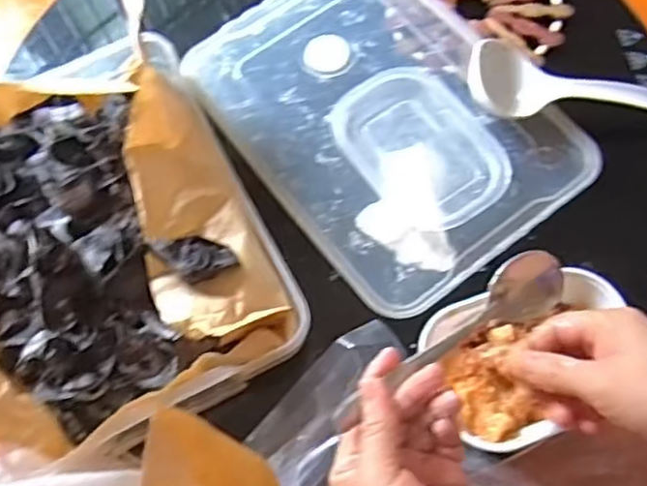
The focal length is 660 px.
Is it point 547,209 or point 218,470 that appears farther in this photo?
point 547,209

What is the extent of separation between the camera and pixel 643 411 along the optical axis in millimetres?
357

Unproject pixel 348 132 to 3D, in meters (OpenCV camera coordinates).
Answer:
(0.021, -0.094, 0.560)

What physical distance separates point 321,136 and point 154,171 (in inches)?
5.87

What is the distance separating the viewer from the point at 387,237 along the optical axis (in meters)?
0.526

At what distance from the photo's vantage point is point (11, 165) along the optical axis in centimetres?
54.6

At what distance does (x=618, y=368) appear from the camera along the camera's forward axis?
1.216 feet

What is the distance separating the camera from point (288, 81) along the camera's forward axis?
592 millimetres

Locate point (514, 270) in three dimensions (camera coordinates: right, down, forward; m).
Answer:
(0.120, 0.017, 0.417)

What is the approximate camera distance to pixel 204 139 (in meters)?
0.546

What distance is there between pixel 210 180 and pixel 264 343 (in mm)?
135

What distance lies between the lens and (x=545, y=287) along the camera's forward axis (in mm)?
413

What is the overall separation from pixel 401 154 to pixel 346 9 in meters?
0.165

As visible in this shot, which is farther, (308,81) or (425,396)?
(308,81)

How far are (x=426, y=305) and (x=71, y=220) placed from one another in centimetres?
27.9

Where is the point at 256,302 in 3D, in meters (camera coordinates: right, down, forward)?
(-0.050, 0.044, 0.495)

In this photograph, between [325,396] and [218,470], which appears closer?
[218,470]

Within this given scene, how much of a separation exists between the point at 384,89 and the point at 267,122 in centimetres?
10.6

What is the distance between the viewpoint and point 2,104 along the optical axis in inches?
21.94

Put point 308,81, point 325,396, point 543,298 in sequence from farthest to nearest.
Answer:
point 308,81 > point 325,396 > point 543,298

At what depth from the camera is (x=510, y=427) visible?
0.448m

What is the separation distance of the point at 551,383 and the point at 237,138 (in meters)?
0.329

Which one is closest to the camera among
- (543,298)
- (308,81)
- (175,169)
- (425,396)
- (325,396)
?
(425,396)
